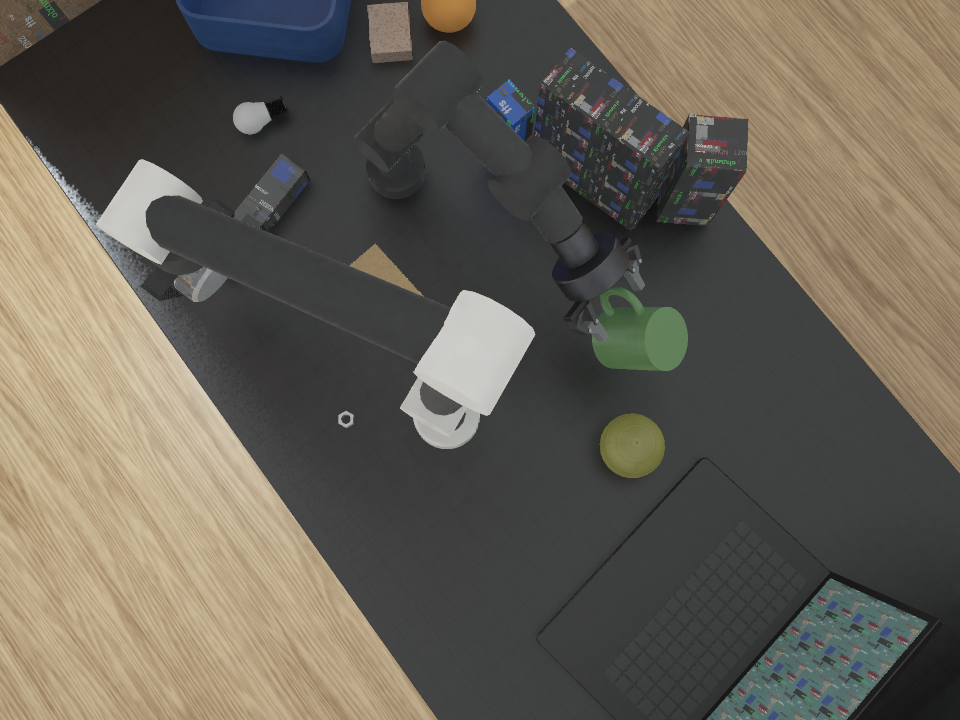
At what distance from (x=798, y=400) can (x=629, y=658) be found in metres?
0.405

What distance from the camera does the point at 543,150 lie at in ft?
3.198

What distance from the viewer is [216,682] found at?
2.091m

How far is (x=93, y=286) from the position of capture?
226.4 centimetres

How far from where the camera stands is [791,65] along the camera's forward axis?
2.365 m

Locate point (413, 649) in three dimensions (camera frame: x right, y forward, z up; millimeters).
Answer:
(-84, 1206, -367)

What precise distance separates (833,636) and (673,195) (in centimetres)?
56.9

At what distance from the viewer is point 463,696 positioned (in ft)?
3.921

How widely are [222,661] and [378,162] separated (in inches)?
53.20

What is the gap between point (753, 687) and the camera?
3.776 feet

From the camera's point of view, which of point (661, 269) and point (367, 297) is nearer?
point (367, 297)

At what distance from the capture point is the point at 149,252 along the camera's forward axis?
85.8 centimetres

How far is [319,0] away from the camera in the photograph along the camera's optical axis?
1.376 meters

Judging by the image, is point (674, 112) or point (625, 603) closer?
point (625, 603)

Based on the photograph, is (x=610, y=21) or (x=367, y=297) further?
(x=610, y=21)

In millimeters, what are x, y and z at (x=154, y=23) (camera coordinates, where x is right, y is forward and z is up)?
(-470, 1374, 486)

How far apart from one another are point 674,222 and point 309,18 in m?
0.600
